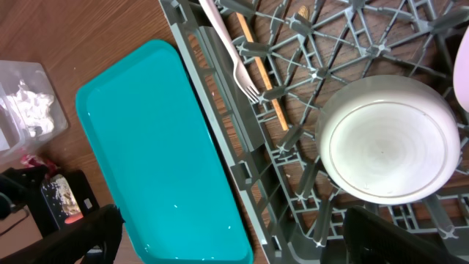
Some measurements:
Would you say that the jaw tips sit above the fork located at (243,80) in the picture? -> No.
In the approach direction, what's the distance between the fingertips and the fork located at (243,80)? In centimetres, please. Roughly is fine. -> 23 centimetres forward.
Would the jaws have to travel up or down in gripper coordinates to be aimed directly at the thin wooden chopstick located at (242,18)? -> Shift up.
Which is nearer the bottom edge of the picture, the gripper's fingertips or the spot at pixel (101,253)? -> The spot at pixel (101,253) is closer to the bottom edge than the gripper's fingertips.
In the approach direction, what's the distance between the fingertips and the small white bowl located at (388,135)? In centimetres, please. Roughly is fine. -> 10 centimetres forward.
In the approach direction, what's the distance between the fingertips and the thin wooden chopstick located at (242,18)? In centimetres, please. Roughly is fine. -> 24 centimetres forward.
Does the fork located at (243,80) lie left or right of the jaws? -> It's right for the fork located at (243,80).
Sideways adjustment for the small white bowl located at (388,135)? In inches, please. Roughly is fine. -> 5 inches right, more or less.
